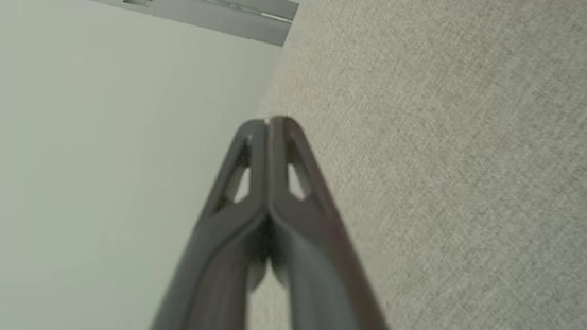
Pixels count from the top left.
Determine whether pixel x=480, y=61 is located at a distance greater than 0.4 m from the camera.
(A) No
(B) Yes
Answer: (A) No
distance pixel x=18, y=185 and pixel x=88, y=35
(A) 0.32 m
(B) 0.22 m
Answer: (A) 0.32 m
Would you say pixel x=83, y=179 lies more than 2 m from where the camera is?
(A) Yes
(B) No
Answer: (B) No
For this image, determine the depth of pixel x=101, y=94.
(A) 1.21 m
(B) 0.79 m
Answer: (B) 0.79 m
